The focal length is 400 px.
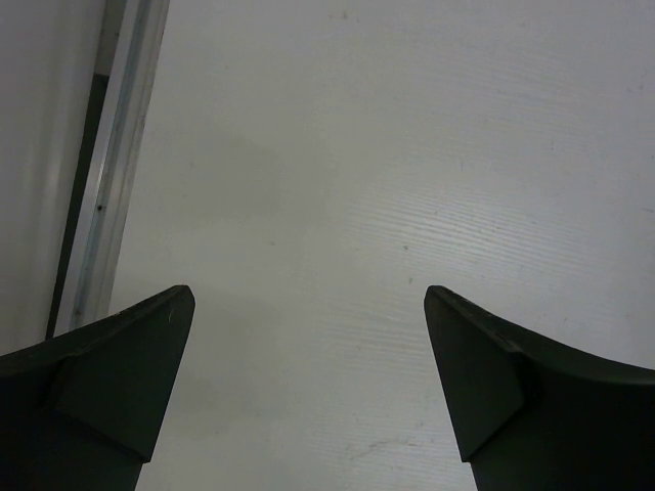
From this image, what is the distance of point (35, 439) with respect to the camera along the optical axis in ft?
0.234

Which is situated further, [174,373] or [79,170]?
[79,170]

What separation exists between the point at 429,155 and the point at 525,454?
0.246 m

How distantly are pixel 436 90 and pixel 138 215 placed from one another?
23.1 centimetres

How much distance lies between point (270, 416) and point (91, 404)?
20.7cm

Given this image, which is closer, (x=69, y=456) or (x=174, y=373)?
(x=69, y=456)

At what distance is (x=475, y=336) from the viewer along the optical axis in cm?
10.1

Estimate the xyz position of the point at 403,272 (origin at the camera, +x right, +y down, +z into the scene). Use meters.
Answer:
(0.061, 0.016, 0.290)

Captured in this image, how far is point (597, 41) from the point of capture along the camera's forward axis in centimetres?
31.2

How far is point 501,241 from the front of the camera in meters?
0.300

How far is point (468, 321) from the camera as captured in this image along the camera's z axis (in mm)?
106

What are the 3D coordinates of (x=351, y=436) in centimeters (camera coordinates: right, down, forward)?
(2.3, 13.3, 28.5)

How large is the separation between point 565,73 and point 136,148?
0.327m

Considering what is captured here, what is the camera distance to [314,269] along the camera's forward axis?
0.282 metres

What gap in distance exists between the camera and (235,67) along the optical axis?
27.6 cm

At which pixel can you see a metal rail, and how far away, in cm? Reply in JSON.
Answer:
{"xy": [118, 153], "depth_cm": 30.2}

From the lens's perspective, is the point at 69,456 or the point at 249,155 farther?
the point at 249,155

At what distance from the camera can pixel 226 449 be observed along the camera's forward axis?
273 millimetres
